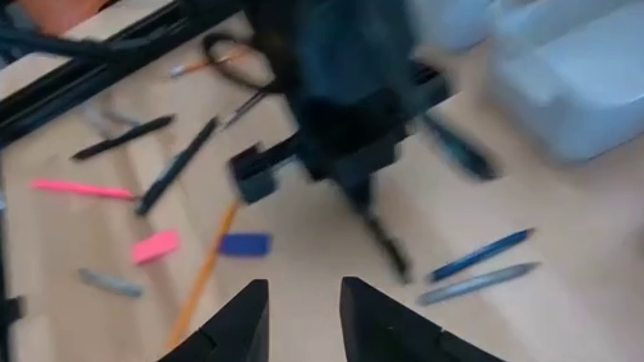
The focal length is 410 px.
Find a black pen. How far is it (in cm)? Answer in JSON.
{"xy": [182, 158], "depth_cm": 46.8}
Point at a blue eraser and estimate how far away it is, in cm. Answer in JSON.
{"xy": [242, 245], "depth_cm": 39.7}
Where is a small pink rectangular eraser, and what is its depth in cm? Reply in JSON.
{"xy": [161, 245], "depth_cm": 42.5}
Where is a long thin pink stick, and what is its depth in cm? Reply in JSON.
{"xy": [55, 185], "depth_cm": 51.4}
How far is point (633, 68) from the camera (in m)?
0.363
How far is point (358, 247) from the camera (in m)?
0.365
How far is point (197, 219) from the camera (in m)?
0.429
